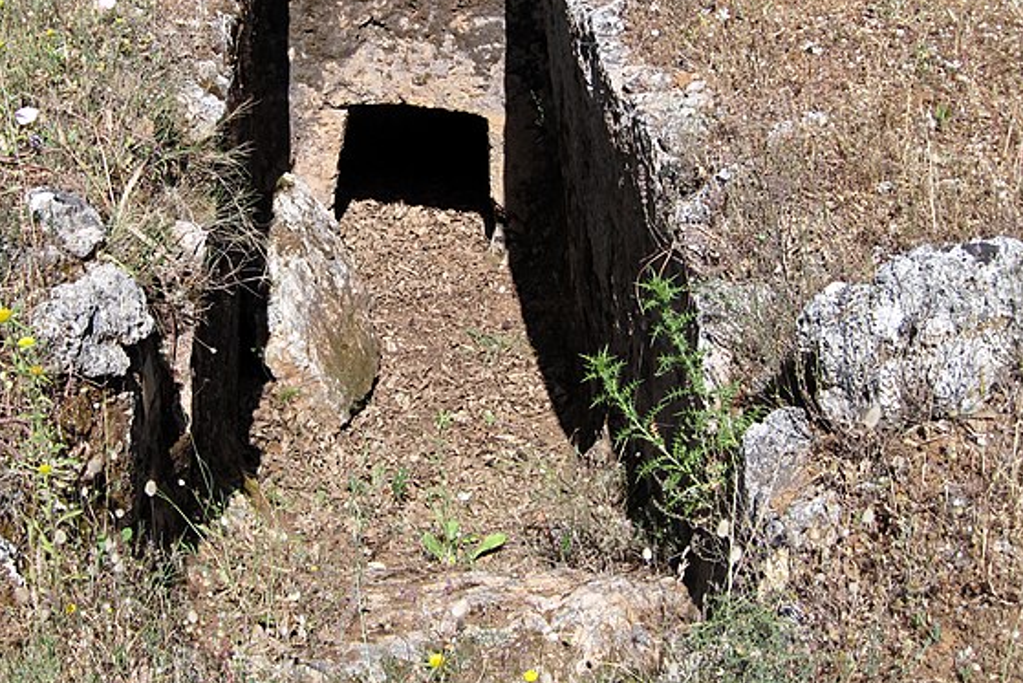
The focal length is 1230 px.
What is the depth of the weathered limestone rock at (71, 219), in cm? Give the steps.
Endpoints: (29, 190), (94, 255)
Physical size ~ 30.8 cm
Size in the image = sqrt((94 - 29)**2 + (255 - 190)**2) = 92 px
Depth = focal length * physical size / size in the image = 1230 * 30.8 / 92 = 411.8 cm
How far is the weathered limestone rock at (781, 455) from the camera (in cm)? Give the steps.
Endpoints: (796, 407), (750, 515)
Physical size ~ 33.5 cm
Size in the image = sqrt((796 - 750)**2 + (515 - 407)**2) = 117 px
Depth = focal length * physical size / size in the image = 1230 * 33.5 / 117 = 352.2 cm
